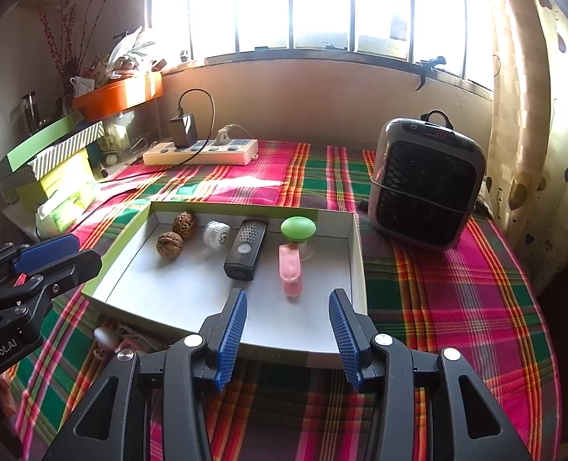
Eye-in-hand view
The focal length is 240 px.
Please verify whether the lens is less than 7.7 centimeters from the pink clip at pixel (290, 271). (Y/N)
N
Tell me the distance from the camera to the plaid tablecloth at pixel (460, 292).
Approximately 18.8 centimeters.
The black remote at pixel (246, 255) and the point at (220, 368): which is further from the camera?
Probably the black remote at pixel (246, 255).
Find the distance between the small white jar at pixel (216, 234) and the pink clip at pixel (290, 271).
Best guess: 8.4 centimeters.
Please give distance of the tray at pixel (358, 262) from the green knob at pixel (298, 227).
I'd say 6.4 centimeters.
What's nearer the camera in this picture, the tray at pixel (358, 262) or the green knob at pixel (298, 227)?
The tray.
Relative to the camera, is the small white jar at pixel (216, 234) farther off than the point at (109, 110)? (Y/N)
N
